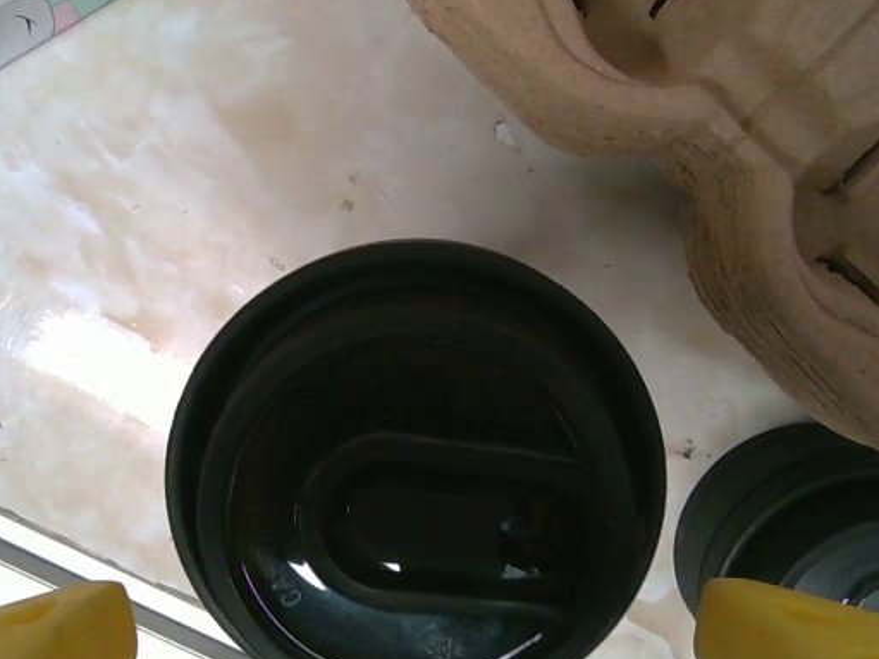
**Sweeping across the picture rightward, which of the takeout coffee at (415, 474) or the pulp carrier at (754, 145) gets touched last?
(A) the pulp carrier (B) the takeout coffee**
(A)

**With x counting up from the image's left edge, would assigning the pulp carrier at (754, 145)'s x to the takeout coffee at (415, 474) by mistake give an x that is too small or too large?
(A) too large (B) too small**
(A)

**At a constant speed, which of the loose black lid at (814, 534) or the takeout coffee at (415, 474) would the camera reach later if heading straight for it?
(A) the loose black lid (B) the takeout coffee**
(A)

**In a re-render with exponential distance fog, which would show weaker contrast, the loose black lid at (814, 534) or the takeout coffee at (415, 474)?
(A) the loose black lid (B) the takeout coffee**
(A)

